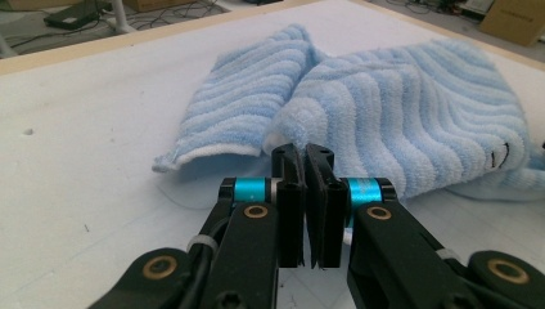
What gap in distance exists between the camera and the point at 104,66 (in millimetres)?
269

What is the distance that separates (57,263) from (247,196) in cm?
12.0

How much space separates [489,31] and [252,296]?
325.0cm

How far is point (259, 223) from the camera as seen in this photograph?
6.6 centimetres

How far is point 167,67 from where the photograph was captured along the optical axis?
0.28m

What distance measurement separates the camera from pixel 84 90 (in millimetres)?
239

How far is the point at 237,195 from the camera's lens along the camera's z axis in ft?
0.28

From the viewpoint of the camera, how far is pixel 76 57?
0.916ft

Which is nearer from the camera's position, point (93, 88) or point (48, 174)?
point (48, 174)

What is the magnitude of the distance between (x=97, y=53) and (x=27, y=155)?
150 millimetres

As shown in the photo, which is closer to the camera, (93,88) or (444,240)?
(444,240)

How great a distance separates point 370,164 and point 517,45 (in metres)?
3.11

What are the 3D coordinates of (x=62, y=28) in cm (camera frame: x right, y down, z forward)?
(-125.6, -75.0, 165.2)

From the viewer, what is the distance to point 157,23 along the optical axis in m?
1.85

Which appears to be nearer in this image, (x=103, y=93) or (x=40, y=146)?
(x=40, y=146)

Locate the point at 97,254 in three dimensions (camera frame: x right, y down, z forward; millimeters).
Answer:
(-90, 51, 142)

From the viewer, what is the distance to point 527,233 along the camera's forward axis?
180 millimetres
